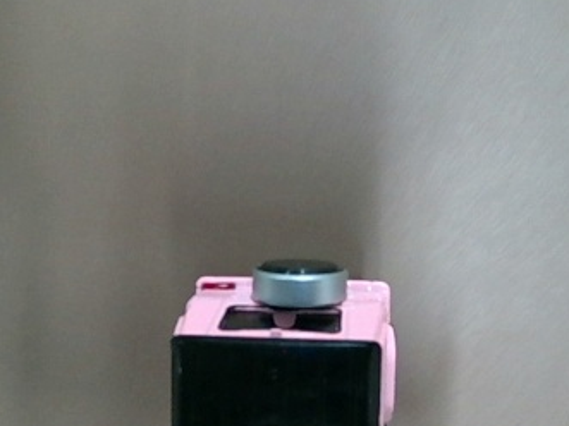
Estimate, in the real 3D scene, the distance from the spot at [128, 311] to the spot at [179, 212]. Report lengths in cm. Tell me briefly.
Around 3.4 centimetres, point to point.
What's the depth of the spot at [289, 160] in this frame, in cm? Tell me briefly.
I'd say 19.3 centimetres.
What is the depth value of the spot at [128, 311], in cm? Tell me briefly.
Somewhere near 20.1 centimetres.
Which is closer: the spot at [265, 191], the spot at [296, 407]? Tell me briefly.
Pretty sure it's the spot at [296, 407].
The spot at [416, 23] is how far from the spot at [289, 160], in cm? Tell me briefly.
I'd say 5.2 centimetres.
Not the pixel distance, the real one: how far is the spot at [296, 407] from the spot at [549, 227], in cm? Tell me briefly.
Just about 10.0 centimetres.
